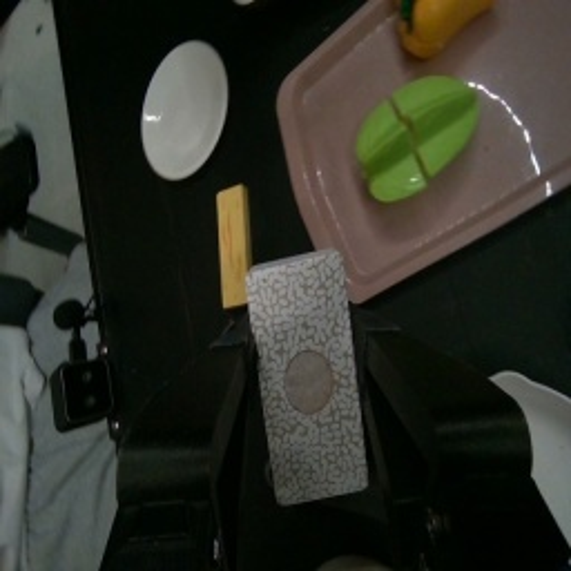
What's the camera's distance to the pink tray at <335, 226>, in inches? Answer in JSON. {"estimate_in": 10.3}
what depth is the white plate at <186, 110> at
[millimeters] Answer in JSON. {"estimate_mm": 358}
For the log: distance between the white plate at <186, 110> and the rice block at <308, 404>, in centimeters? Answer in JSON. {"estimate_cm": 30.9}
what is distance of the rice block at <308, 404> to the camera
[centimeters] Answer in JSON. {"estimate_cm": 12.1}
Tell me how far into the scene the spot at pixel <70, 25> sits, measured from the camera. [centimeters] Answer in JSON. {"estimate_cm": 49.0}
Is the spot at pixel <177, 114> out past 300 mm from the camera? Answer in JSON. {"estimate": true}
